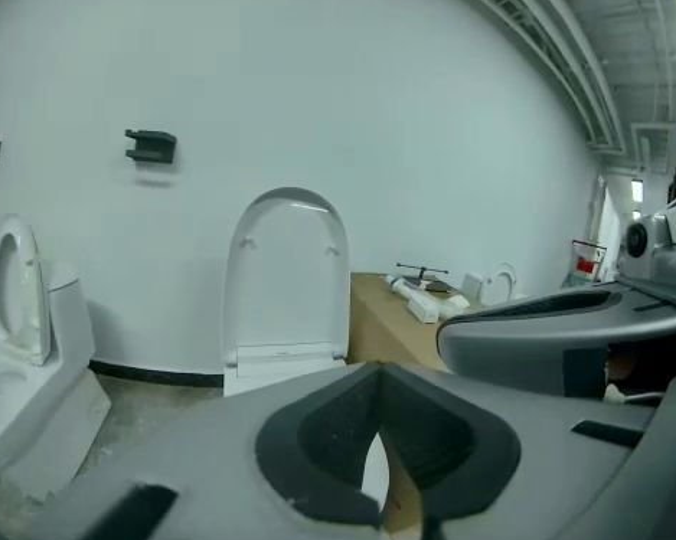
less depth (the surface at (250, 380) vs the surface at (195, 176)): The surface at (250, 380)
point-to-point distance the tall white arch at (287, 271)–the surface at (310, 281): 8 cm
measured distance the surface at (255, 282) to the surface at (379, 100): 89 cm
